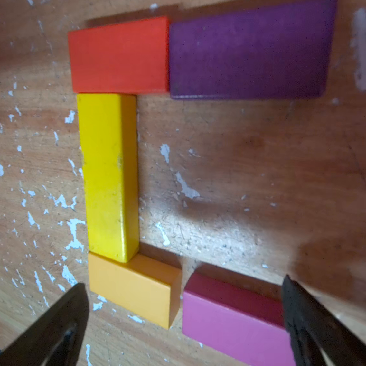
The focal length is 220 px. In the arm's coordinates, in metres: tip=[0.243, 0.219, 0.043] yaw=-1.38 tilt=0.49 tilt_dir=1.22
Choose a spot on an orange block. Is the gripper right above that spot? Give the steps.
Orange block: at (131, 285)
Spot straight below the gripper: (208, 257)
Offset right in the picture ≈ -0.041 m
Offset up in the picture ≈ -0.019 m
Picture right, in the arm's axes = (cos(yaw), sin(yaw)) = (cos(-1.38), sin(-1.38)) = (0.190, -0.982)
Picture up, in the arm's axes = (-sin(yaw), cos(yaw)) = (0.982, 0.190)
Move = offset right × picture right + offset up × picture up = -0.041 × (0.190, -0.982) + (-0.019) × (0.982, 0.190) = (-0.026, 0.037) m
Goal = tip + move = (0.243, 0.219) + (-0.026, 0.037) = (0.217, 0.256) m
Distance to move = √((-0.026)² + 0.037²) = 0.045 m
Lined up (within 0.02 m)? 0.045 ≥ 0.02, so no
